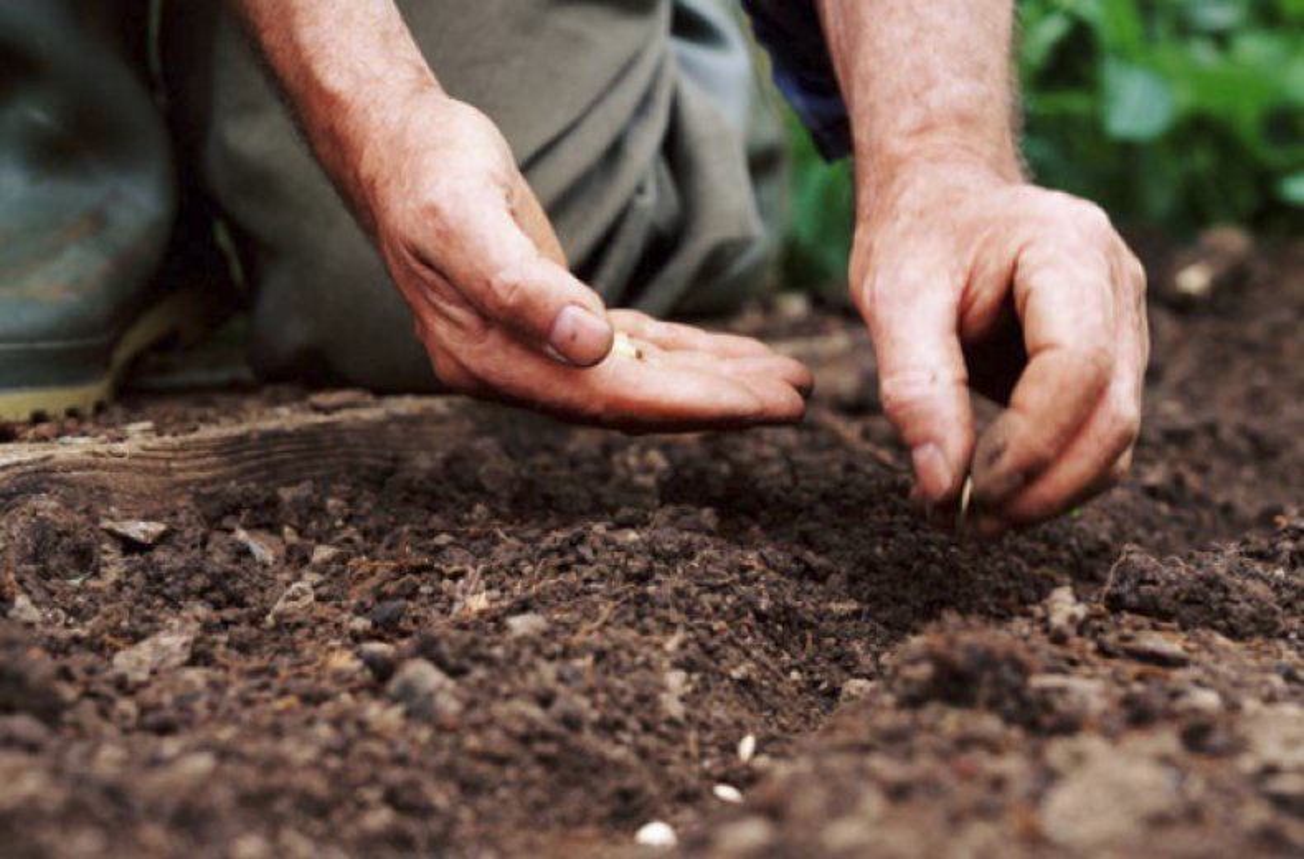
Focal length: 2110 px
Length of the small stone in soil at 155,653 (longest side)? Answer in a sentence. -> The actual length of the small stone in soil at 155,653 is close to 3.0 cm.
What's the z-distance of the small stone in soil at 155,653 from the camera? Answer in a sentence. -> From the look of it, the small stone in soil at 155,653 is 72.2 cm from the camera.
